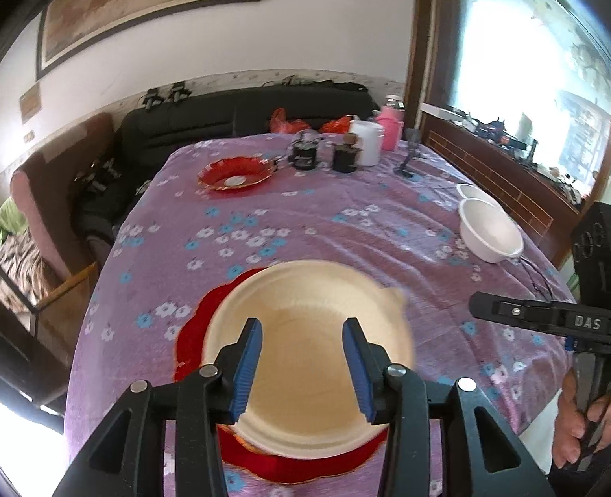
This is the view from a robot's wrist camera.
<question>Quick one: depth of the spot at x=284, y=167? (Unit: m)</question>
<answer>Depth: 0.547 m.</answer>
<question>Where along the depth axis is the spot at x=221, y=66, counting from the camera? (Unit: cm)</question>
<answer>Depth: 126.0 cm.</answer>
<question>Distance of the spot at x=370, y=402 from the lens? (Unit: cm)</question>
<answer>It's 6.5 cm away.</answer>
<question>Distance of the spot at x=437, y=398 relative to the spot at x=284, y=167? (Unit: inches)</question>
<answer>The distance is about 21.6 in.</answer>
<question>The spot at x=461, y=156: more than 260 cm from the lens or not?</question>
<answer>no</answer>
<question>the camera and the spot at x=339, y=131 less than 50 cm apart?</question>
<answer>no</answer>
